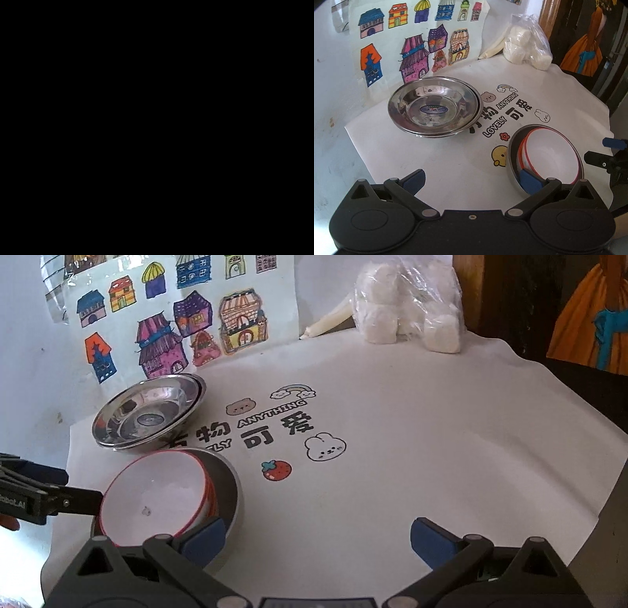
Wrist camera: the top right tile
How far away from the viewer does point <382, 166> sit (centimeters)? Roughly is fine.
19 cm

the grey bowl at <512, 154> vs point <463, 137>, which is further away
point <463, 137>

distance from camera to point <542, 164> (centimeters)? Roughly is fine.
17 cm

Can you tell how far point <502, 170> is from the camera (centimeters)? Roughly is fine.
21 cm

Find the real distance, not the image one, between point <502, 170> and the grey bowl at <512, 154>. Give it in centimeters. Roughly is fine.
5 cm

